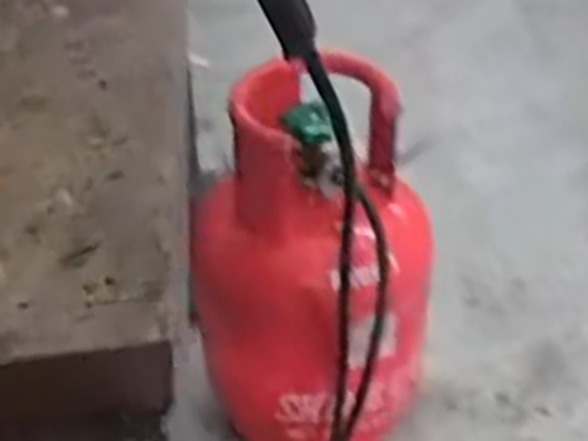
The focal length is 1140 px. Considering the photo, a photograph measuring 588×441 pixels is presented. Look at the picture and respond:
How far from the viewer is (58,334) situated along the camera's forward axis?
0.321 m

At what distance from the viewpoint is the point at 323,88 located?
44.25 inches

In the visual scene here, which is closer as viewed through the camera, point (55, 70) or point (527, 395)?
point (55, 70)

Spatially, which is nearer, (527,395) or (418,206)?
(418,206)

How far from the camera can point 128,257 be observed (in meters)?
0.345

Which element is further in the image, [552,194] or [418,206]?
[552,194]

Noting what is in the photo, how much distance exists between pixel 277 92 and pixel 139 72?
0.670m

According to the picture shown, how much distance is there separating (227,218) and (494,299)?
1.363ft

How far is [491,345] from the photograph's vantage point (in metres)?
1.408

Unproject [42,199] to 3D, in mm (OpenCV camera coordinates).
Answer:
(-82, -7, 366)

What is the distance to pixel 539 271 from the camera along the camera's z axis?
1.513 metres

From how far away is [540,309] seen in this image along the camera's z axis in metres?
1.476

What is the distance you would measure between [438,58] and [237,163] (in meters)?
0.528

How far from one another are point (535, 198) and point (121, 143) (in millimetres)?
1258

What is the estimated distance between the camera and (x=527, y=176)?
5.371ft

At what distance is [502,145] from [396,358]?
561 mm

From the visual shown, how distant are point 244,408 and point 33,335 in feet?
2.848

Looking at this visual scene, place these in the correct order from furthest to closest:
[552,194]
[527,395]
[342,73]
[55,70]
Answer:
[552,194]
[527,395]
[342,73]
[55,70]

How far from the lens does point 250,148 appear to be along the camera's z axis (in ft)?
3.989

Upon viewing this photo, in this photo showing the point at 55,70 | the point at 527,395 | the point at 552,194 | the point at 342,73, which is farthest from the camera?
the point at 552,194

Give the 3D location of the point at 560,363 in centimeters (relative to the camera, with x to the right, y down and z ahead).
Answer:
(30.7, 16.6, 138.8)

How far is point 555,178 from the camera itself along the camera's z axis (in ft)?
5.382

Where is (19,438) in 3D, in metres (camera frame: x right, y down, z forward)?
(-0.071, 0.056, 0.289)
